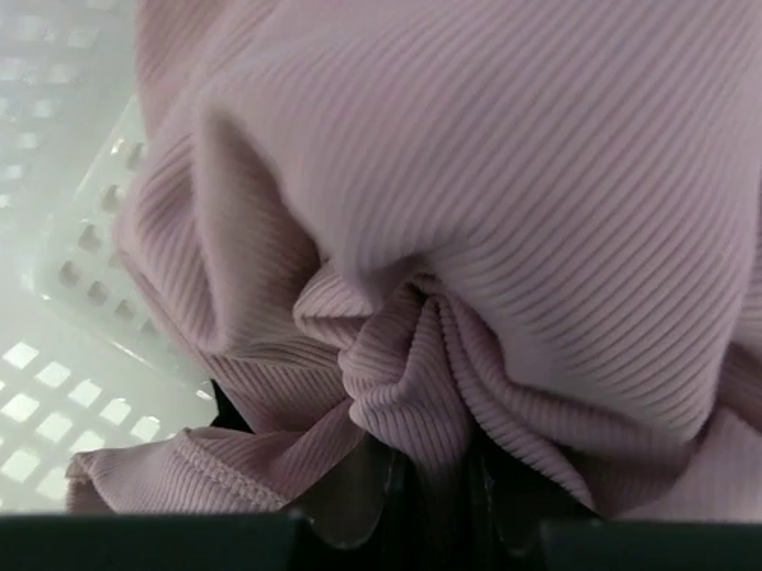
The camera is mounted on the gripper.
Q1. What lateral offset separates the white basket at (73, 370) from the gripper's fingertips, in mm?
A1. Left: 119 millimeters

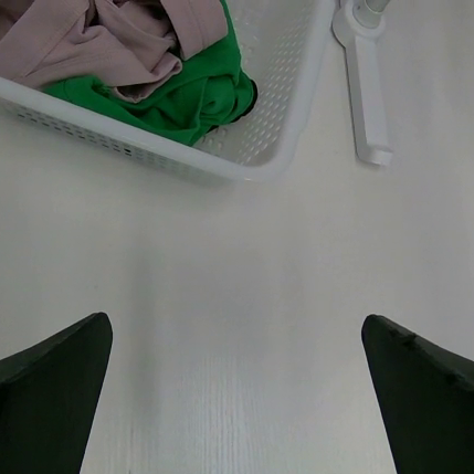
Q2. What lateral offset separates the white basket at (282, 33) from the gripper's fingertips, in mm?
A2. Right: 36 millimeters

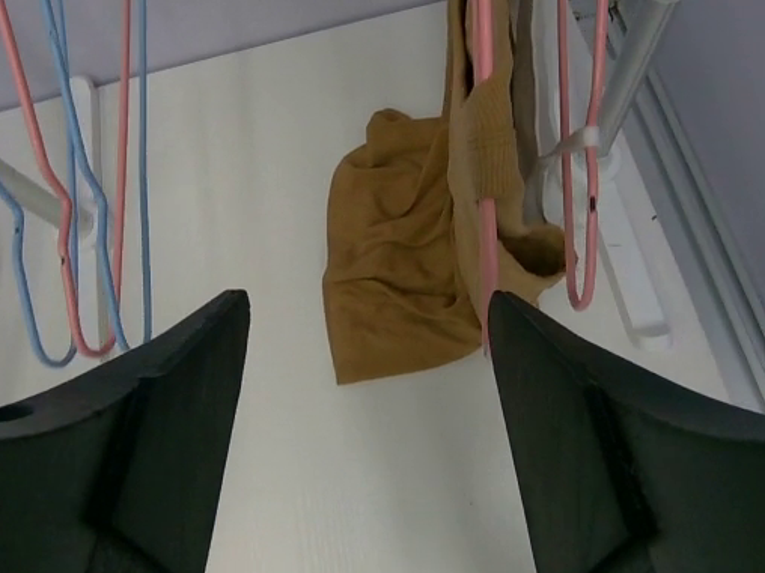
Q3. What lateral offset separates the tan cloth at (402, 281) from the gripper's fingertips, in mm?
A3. Right: 30 millimeters

